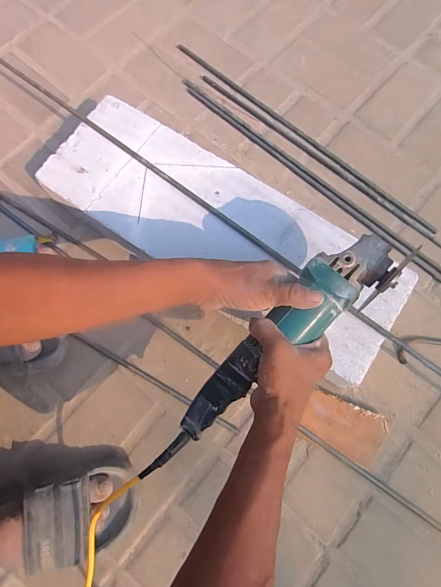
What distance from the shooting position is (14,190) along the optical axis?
0.632 meters

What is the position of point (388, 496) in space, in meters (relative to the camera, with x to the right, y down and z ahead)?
(0.248, 0.301, 0.462)

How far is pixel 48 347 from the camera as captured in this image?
1.655 ft

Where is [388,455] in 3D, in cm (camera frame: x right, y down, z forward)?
(25.5, 24.8, 47.9)

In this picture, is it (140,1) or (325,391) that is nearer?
(325,391)

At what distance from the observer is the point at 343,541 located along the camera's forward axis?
0.450 m

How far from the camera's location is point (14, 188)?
2.073 feet

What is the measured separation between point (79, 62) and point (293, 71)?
43.8 cm

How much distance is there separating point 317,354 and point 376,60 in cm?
67.1

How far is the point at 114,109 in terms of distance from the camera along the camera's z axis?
0.587 meters

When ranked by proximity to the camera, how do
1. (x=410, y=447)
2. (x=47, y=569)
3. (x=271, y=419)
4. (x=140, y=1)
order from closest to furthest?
1. (x=271, y=419)
2. (x=47, y=569)
3. (x=410, y=447)
4. (x=140, y=1)

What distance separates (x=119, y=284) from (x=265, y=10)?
2.465 feet

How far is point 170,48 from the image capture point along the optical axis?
0.718m

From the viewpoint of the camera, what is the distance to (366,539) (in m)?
0.447

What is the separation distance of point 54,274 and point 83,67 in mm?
599

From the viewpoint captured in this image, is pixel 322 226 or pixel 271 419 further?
pixel 322 226

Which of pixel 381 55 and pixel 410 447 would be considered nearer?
pixel 410 447

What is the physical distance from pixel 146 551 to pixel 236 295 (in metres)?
0.402

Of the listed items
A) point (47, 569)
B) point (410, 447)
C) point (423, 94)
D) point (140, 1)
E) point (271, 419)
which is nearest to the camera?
point (271, 419)

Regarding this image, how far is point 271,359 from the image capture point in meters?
0.321

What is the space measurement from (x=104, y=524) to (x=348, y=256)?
1.534 ft

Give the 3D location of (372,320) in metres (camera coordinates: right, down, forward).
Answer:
(0.218, 0.040, 0.465)

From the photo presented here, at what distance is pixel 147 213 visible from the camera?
532mm
